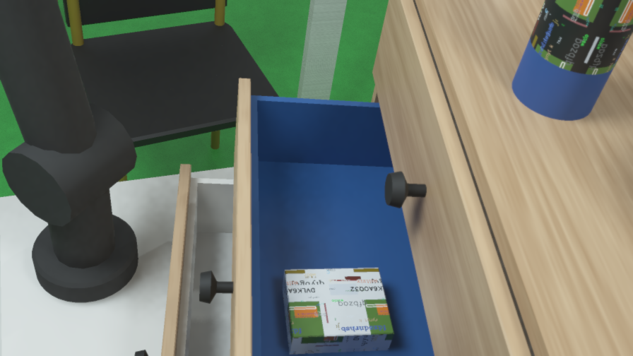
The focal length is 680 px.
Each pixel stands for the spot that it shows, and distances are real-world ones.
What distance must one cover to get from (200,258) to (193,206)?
0.087 m

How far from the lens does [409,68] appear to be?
56.9 cm

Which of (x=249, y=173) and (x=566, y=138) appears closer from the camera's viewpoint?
(x=566, y=138)

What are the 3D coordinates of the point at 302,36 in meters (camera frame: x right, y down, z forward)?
(-0.058, -0.569, 2.738)

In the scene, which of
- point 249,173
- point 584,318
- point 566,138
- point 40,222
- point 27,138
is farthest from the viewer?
point 40,222

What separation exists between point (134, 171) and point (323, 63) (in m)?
0.661

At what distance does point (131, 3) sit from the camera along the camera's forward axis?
68.02 inches

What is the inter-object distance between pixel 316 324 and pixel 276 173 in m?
0.220

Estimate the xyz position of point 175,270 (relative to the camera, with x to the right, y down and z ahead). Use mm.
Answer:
(-139, 92, 672)

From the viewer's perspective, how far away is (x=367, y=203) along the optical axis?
748mm

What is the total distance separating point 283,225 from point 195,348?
0.167 m

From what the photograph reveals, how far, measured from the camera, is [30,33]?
22.78 inches

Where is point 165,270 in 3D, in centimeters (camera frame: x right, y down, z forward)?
(-18.2, 11.1, 82.2)

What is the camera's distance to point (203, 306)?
0.773 meters

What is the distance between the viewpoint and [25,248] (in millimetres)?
819

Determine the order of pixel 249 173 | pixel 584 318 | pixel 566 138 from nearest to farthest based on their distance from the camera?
pixel 584 318, pixel 566 138, pixel 249 173

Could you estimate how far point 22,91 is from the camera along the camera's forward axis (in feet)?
1.993

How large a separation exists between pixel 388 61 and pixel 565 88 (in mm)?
211

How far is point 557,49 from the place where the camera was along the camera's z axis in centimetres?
45.0

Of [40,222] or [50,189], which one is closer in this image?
[50,189]

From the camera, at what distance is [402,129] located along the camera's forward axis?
22.95 inches

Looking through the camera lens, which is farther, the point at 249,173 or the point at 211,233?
the point at 211,233

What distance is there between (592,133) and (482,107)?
7.7 centimetres
